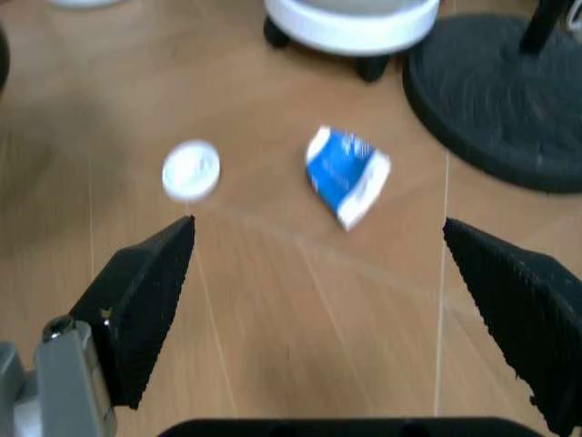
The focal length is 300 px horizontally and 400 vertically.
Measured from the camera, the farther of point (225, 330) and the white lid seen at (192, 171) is the white lid seen at (192, 171).
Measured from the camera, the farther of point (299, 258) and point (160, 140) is point (160, 140).
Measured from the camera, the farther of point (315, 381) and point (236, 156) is point (236, 156).
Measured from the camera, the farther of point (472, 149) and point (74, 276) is point (472, 149).
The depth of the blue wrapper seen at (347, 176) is 17.7 inches.
